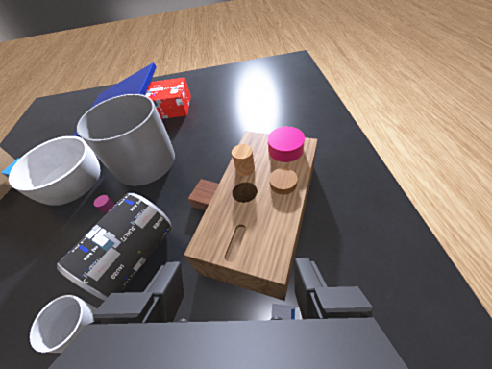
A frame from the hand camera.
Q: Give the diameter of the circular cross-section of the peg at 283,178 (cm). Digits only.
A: 3
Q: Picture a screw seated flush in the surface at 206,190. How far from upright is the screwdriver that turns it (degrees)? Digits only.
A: 0
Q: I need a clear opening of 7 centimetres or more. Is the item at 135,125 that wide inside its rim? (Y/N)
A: Y
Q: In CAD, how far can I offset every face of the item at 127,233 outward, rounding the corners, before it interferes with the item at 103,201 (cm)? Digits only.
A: 6
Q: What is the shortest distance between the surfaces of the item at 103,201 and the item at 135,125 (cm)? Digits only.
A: 4
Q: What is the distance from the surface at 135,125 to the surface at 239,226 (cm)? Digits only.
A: 30
